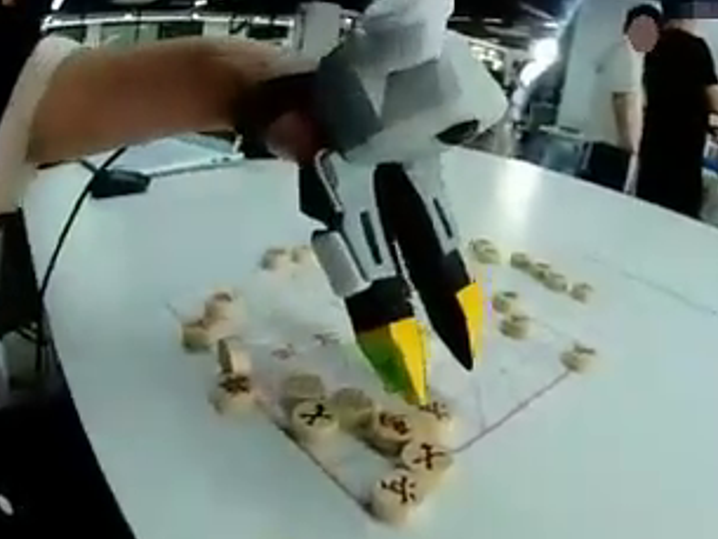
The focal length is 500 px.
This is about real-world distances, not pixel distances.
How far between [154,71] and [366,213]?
0.170m

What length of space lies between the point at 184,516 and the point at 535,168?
122.5 centimetres

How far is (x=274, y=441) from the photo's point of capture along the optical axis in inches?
10.04

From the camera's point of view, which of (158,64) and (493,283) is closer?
(158,64)

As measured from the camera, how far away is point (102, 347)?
0.326 metres

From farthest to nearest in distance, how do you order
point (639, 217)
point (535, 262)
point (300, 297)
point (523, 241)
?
point (639, 217) > point (523, 241) > point (535, 262) > point (300, 297)

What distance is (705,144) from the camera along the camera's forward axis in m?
1.753

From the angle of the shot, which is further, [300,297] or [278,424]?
[300,297]

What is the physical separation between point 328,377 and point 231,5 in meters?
6.248

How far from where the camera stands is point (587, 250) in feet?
2.003

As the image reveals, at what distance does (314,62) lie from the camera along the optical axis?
244 millimetres

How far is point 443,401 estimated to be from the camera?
295 millimetres

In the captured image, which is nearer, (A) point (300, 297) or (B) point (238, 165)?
(A) point (300, 297)

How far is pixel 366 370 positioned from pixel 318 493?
113mm

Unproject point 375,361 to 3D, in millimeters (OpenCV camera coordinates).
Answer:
(8, 45, 241)

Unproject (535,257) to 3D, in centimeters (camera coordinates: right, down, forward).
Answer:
(20.7, -1.6, 56.1)

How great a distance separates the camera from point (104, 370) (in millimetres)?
302

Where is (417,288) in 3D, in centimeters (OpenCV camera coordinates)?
(3.5, 1.1, 29.1)

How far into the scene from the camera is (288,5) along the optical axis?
17.491ft

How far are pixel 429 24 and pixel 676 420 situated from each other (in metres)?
0.291

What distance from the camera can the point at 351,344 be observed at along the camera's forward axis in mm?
353

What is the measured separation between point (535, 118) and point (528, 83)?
0.450 metres

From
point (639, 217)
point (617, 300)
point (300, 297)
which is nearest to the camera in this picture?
point (300, 297)
